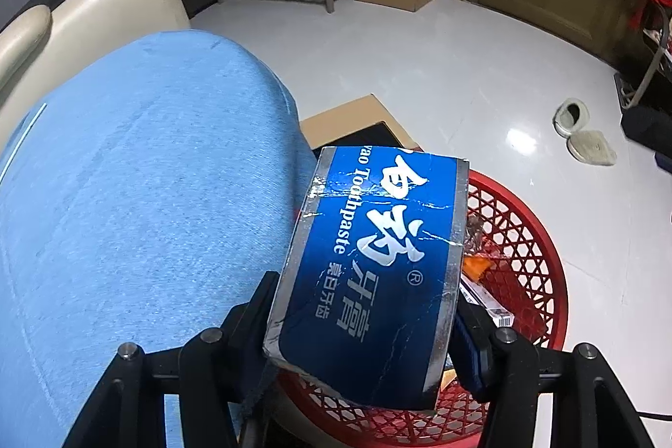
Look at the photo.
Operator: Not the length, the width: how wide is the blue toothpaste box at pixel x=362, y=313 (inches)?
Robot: Somewhere near 2.1 in.
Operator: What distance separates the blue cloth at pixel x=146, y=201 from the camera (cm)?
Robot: Looks like 19.5 cm.
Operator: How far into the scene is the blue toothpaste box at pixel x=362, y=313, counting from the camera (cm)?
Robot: It's 8.0 cm away.
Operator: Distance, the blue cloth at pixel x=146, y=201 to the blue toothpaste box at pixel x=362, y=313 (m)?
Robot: Somewhere around 0.205 m.
